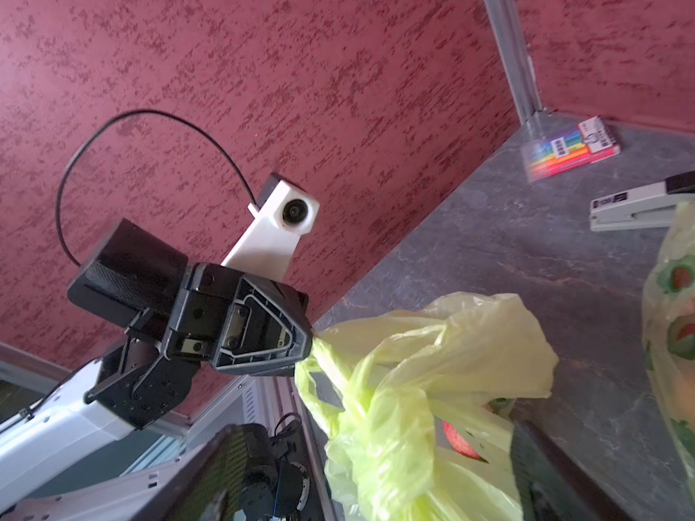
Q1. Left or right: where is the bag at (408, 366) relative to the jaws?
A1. Right for the bag at (408, 366).

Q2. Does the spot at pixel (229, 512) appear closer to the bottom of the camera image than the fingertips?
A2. Yes.

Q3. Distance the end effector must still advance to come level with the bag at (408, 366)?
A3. 0.060m along the approach axis.

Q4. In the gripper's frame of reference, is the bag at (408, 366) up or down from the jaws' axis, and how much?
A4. It's 0.029m down.

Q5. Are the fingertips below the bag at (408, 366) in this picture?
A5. Yes.

